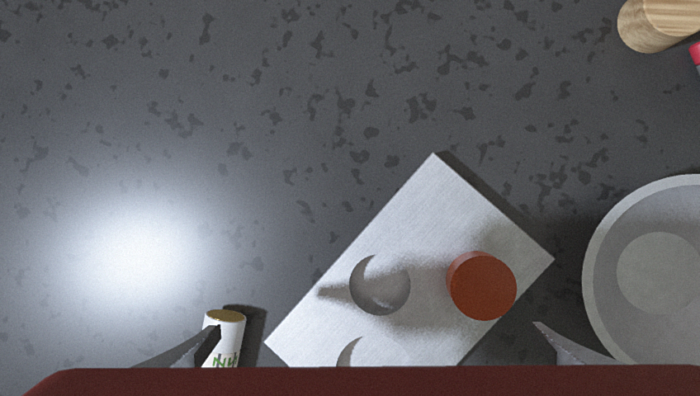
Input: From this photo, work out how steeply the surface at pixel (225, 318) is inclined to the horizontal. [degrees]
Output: 89
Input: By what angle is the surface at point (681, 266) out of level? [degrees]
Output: 0
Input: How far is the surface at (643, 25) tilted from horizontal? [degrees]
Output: 90
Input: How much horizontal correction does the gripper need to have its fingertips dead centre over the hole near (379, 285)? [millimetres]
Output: 8
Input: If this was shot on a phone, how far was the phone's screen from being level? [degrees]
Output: 5
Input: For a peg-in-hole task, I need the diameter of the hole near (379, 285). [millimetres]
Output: 27
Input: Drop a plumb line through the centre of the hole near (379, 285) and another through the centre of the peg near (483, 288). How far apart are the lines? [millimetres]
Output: 41
